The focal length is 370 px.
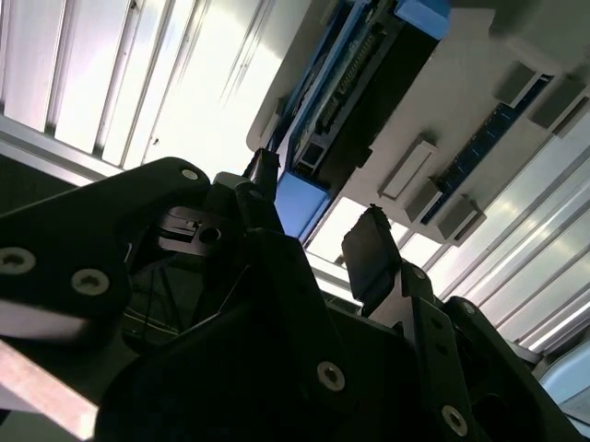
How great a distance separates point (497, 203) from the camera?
32.5cm

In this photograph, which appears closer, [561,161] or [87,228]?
[87,228]

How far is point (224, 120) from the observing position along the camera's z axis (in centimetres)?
29.3

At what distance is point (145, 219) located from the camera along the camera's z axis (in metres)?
0.08

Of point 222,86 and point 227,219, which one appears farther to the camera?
point 222,86

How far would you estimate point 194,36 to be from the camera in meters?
0.26

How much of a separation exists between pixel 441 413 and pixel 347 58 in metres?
0.12

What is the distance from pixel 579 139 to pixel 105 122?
38.5 cm

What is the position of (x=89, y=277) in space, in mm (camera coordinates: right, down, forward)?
(-35, 10, 62)

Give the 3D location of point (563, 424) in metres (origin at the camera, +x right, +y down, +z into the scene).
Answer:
(0.063, 0.048, 0.084)

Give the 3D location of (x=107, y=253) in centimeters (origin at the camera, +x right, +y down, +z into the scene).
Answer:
(-3.5, 0.6, 6.8)

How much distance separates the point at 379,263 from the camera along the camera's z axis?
127 mm

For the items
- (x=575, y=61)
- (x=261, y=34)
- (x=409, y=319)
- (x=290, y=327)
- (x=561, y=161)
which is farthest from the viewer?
(x=561, y=161)

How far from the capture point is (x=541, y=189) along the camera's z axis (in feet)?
1.04

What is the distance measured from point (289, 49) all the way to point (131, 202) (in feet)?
0.71

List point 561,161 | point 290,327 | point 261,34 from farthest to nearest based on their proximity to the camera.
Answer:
point 561,161 > point 261,34 > point 290,327

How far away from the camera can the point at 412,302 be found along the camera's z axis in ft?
0.33

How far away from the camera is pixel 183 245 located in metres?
0.10

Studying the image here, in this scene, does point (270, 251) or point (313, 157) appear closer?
point (270, 251)

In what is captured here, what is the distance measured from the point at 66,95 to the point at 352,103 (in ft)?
0.85

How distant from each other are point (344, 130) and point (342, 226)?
21.3cm

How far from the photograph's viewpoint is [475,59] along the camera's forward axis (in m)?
0.26

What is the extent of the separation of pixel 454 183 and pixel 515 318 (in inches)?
8.36
